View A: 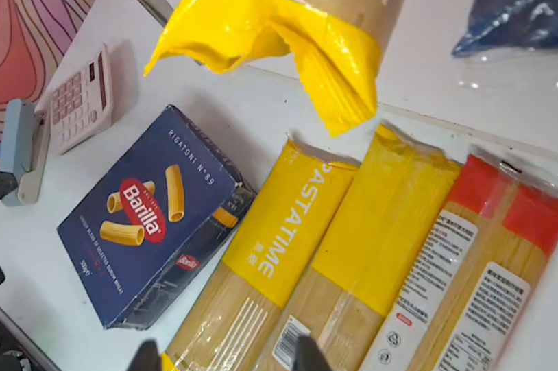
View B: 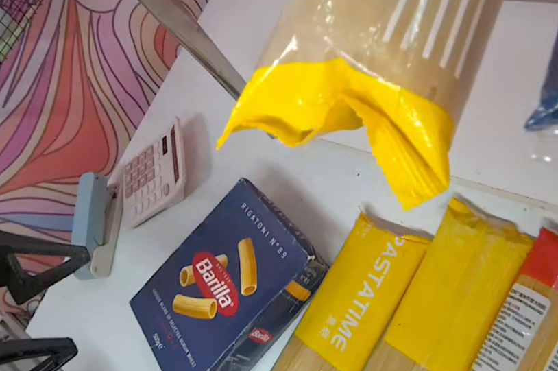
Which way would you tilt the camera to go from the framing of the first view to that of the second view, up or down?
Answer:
up
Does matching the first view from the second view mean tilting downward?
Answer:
yes
